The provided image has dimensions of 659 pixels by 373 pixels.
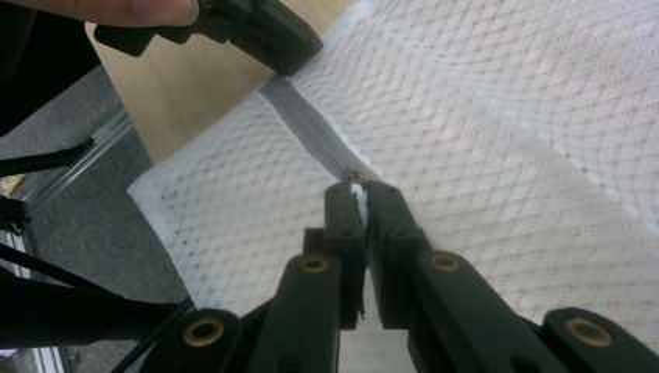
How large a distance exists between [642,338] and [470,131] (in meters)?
0.092

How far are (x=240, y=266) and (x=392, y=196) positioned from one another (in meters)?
0.093

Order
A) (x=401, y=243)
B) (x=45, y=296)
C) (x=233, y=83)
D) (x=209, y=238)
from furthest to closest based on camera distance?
(x=45, y=296)
(x=233, y=83)
(x=209, y=238)
(x=401, y=243)

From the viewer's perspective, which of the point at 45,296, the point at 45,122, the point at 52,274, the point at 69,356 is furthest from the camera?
the point at 45,122

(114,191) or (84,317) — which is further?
(114,191)

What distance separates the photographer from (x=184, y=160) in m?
0.175

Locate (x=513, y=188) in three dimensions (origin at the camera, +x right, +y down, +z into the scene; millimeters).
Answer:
(74, 1, 134)

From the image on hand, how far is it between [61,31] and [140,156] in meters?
0.384

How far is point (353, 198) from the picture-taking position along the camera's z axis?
0.095 metres

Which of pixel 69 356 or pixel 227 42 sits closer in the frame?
pixel 227 42

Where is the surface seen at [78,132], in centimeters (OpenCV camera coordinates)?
(-87.3, -18.6, 116.9)

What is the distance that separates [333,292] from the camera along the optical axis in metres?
0.061

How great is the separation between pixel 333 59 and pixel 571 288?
0.143 m

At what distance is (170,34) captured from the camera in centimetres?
12.5

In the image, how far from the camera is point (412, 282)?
72mm

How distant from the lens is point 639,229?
0.118m

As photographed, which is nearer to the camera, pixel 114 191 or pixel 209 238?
pixel 209 238

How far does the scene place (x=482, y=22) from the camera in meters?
0.157

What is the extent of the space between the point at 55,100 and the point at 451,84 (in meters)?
1.572

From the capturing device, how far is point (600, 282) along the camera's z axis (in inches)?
4.62

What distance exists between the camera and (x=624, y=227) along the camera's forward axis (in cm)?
12.0

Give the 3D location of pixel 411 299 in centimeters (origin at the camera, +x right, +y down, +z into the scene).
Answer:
(1.8, 2.5, 7.5)

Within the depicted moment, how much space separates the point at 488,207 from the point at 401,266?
7.8 cm
